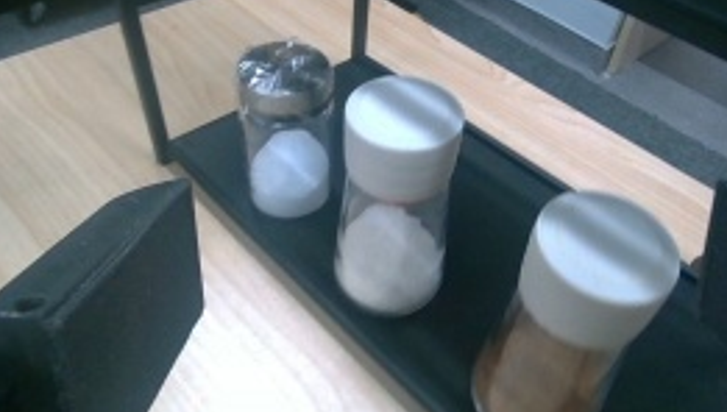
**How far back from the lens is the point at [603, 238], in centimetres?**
26.1

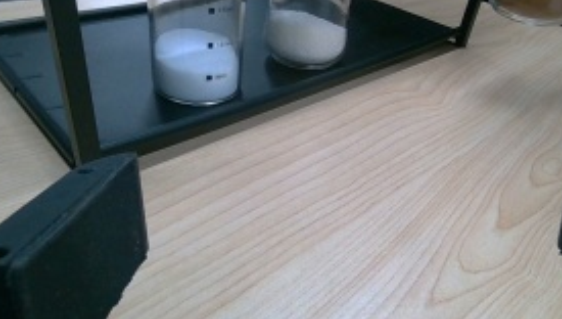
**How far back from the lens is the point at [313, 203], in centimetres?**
28.4

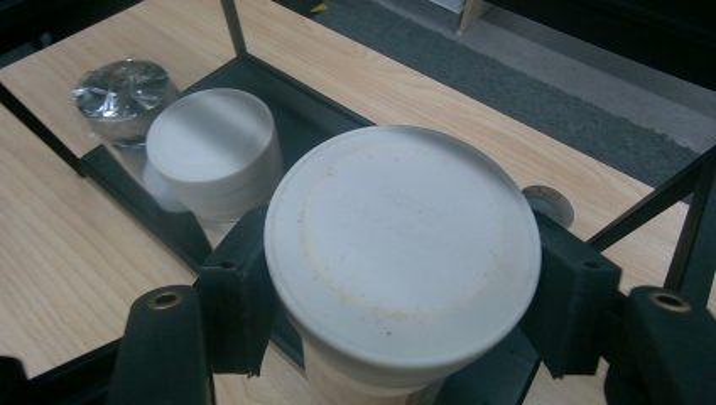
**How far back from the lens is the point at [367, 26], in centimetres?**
169.9

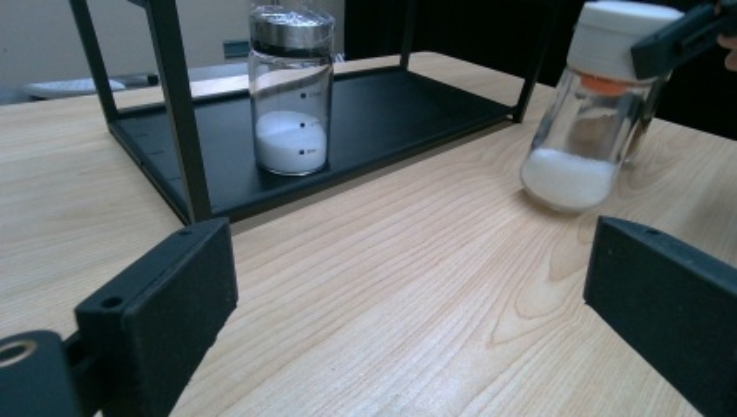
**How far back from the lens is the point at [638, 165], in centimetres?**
46.9

